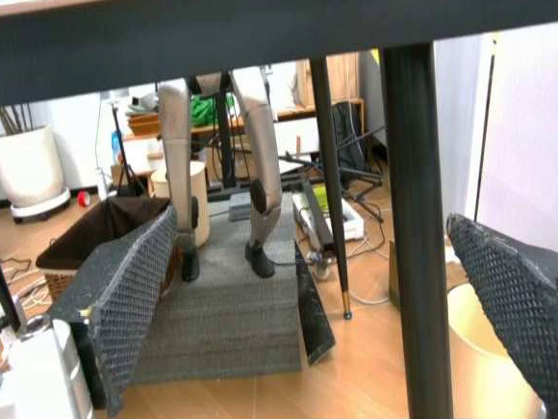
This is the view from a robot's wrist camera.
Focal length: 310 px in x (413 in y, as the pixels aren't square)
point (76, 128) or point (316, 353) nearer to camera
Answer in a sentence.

It looks like point (316, 353) is nearer.

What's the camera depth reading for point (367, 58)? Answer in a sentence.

It's roughly 2.1 m from the lens.

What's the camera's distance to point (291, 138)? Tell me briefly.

Somewhere near 2.3 m.

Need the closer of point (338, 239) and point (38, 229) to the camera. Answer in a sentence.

Point (338, 239) is in front.

